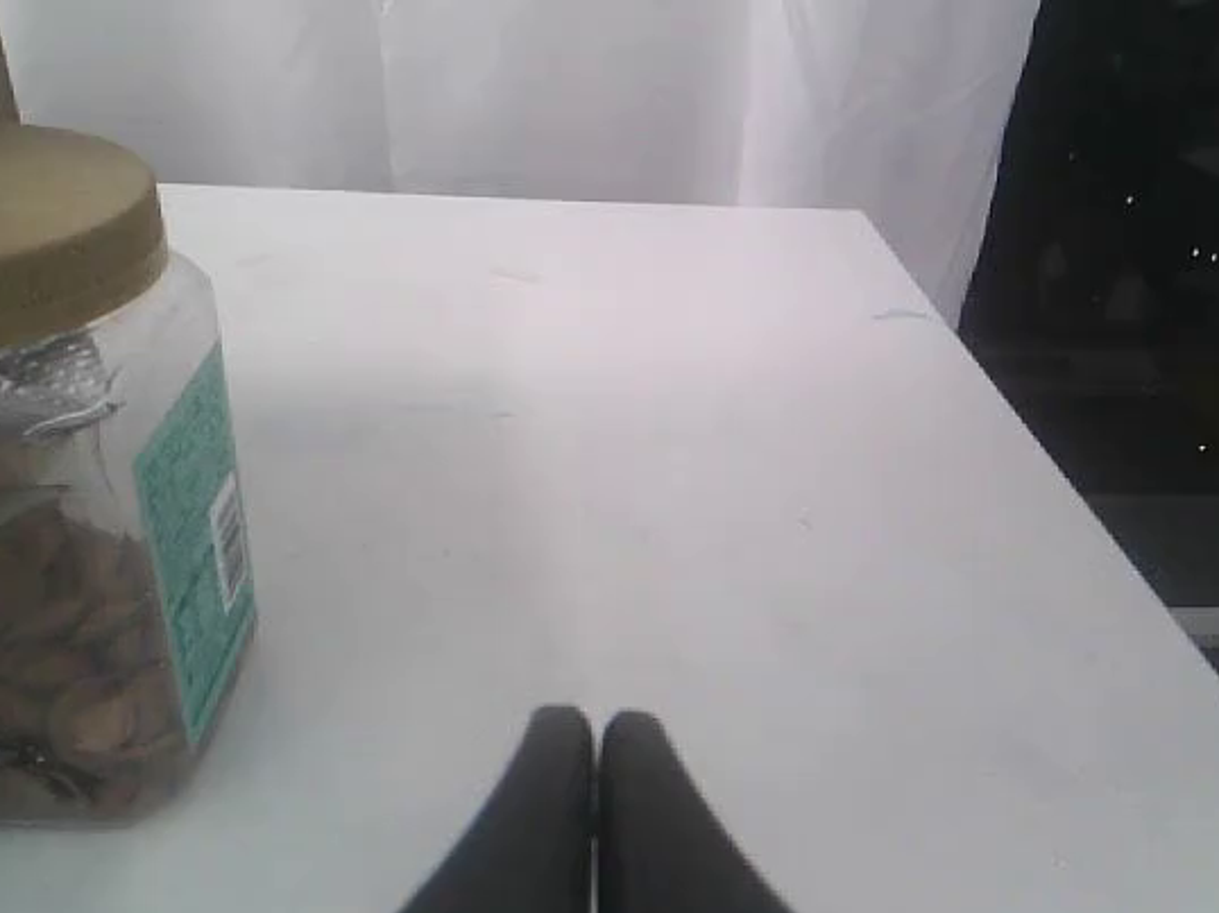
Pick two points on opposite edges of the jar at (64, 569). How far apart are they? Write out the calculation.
True size ≈ 17.7 cm
Opposite edges: (64, 132), (64, 821)
Size in the image = 821 - 132 = 689 px
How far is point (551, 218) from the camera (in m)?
0.69
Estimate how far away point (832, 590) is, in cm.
40.5
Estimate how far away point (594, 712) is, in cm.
34.9
